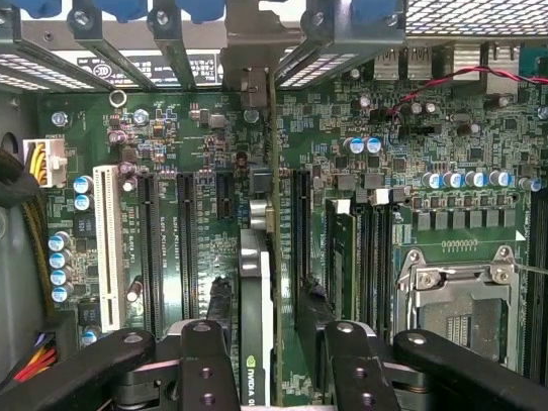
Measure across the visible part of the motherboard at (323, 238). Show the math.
Actual size ≈ 27.1 cm
Endpoints: (51, 258), (531, 223)
Apparent size = √((531 − 51)² + (258 − 223)²) = 481 px
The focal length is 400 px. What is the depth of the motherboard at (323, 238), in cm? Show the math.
Distance = focal length × actual size / apparent size = 400 × 27.1 / 481 = 22.5 cm
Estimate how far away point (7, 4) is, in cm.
9.8
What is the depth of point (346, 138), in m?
0.220
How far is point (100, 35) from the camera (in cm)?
10.2
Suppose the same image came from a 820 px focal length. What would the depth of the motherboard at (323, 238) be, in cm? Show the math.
Distance = focal length × actual size / apparent size = 820 × 27.1 / 481 = 46.2 cm
